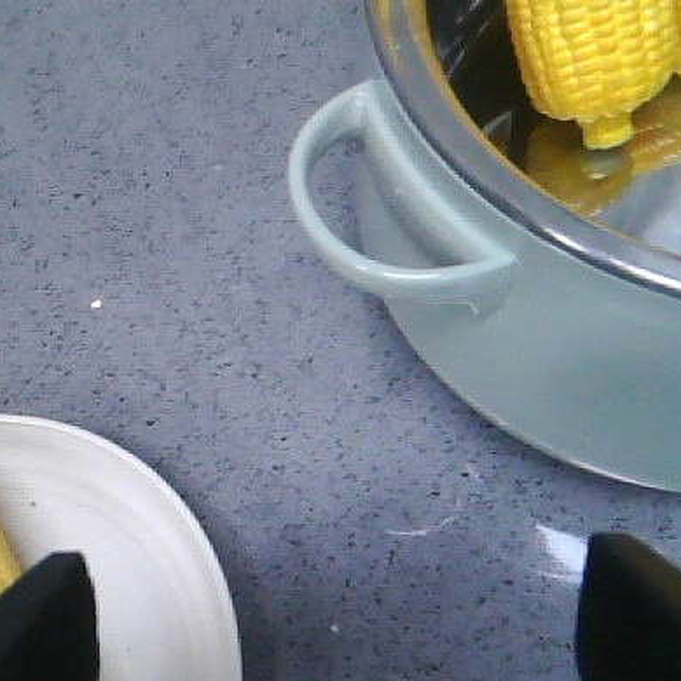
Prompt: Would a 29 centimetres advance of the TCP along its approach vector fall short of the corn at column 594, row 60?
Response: no

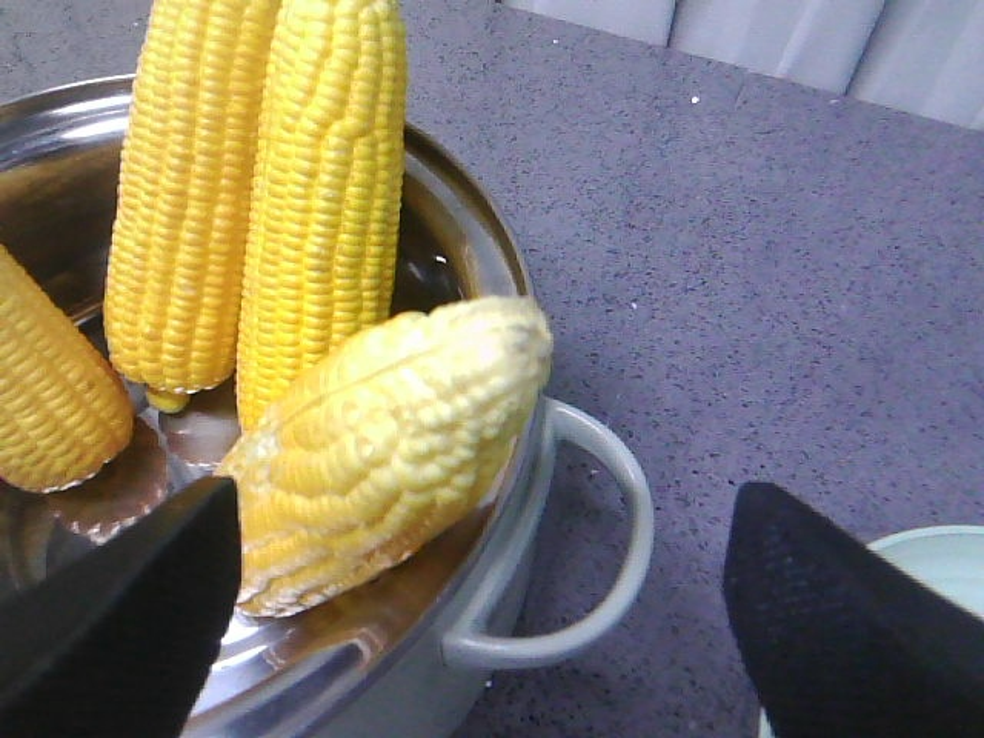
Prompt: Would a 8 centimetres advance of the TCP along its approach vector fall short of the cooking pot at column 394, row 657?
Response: no

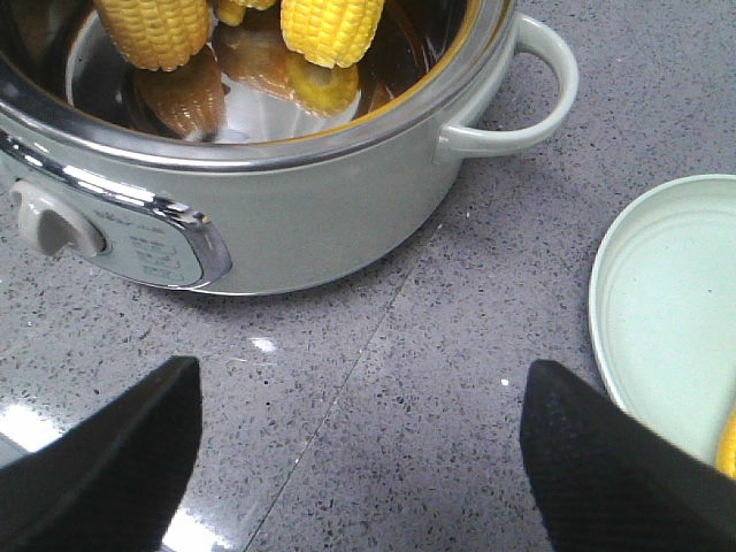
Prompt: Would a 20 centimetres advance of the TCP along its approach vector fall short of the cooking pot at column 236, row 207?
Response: no

